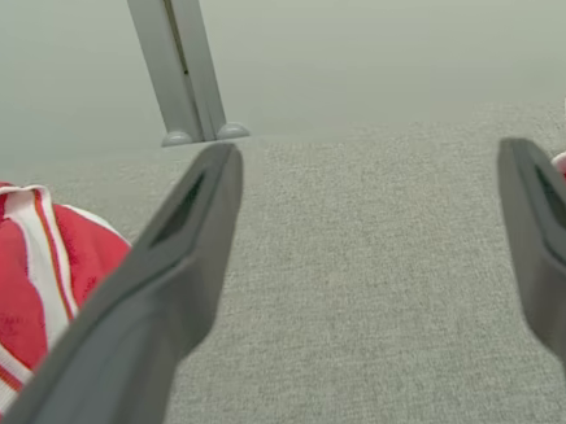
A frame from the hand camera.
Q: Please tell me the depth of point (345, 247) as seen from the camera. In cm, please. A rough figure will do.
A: I'd say 34 centimetres.
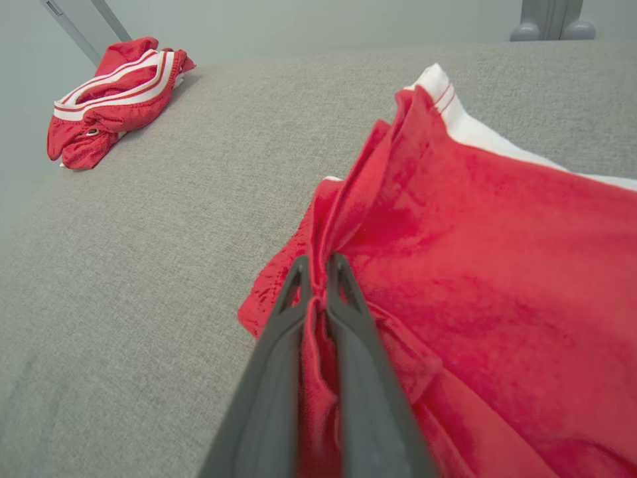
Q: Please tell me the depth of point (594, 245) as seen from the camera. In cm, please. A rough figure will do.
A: I'd say 13 centimetres.
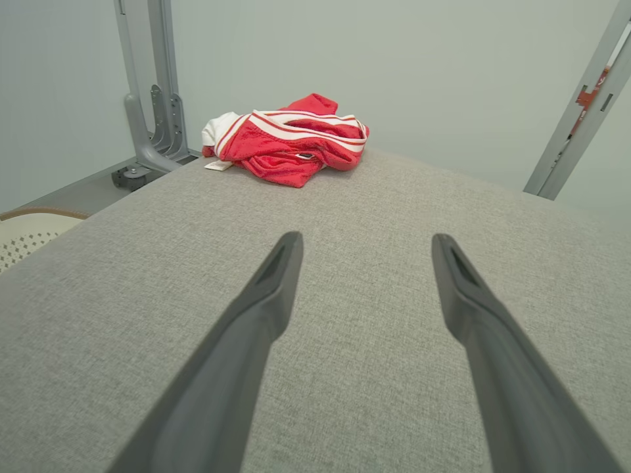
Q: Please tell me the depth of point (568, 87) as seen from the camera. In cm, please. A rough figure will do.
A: I'd say 56 centimetres.
